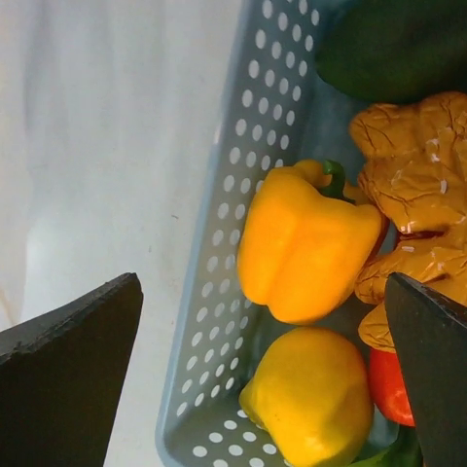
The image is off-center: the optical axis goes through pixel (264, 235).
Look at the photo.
Report x, y, z in millimetres for the yellow pepper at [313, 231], relative to the camera, with axes x right, y down, z forward. (23, -2, 198)
